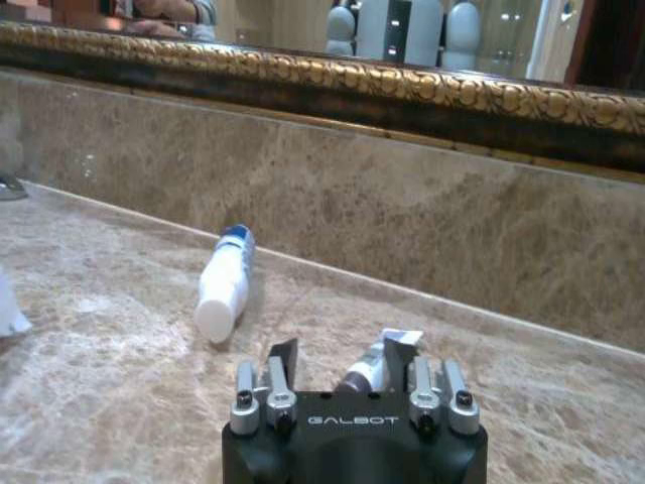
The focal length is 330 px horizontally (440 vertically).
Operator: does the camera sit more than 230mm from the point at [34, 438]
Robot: no
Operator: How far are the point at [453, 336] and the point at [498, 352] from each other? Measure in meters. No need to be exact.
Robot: approx. 0.04m
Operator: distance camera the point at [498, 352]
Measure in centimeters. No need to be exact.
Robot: approx. 29cm
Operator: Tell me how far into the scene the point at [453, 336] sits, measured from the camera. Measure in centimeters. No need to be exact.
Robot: approx. 30cm
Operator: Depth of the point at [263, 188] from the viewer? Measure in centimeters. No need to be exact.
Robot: approx. 41cm
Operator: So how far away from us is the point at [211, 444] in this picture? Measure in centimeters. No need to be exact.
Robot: approx. 17cm
